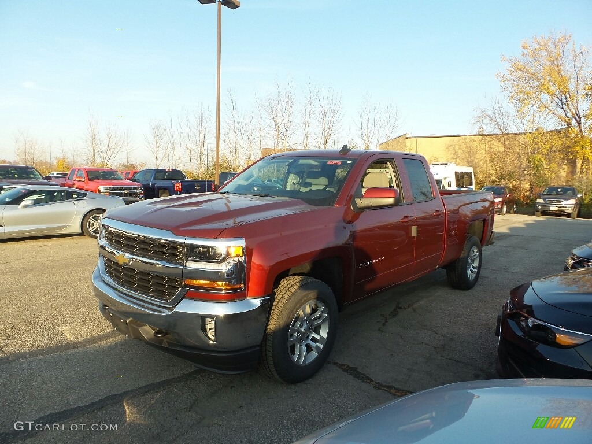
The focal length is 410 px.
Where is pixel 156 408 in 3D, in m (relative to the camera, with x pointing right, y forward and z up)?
(-1.01, 3.01, -1.36)

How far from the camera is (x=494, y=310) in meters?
5.55

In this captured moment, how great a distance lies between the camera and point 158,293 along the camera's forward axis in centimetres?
312

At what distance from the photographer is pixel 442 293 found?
6285 millimetres

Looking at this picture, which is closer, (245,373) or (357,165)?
(245,373)

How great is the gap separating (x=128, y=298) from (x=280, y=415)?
4.85 ft

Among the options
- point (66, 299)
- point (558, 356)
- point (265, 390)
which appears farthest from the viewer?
point (66, 299)

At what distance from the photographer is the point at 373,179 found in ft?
14.9

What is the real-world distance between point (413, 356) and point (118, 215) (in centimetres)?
304

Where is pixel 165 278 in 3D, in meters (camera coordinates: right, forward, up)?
(-0.97, 3.06, -0.42)

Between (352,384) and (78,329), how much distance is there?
298cm

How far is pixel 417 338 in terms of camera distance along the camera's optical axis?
4.51 metres

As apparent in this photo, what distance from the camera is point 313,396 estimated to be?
3.24 metres

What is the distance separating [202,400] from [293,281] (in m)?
1.13

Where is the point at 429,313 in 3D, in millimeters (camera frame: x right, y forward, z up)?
(1719, 5344, -1182)

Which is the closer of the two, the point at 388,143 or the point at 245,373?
the point at 245,373

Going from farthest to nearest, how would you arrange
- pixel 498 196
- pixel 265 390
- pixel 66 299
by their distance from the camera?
1. pixel 498 196
2. pixel 66 299
3. pixel 265 390

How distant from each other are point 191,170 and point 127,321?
91.6 feet

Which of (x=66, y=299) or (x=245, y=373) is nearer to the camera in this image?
(x=245, y=373)

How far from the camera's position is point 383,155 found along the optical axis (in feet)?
15.4

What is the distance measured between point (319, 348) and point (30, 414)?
2178mm

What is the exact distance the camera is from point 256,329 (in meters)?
2.98

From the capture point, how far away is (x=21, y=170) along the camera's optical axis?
17.4 meters
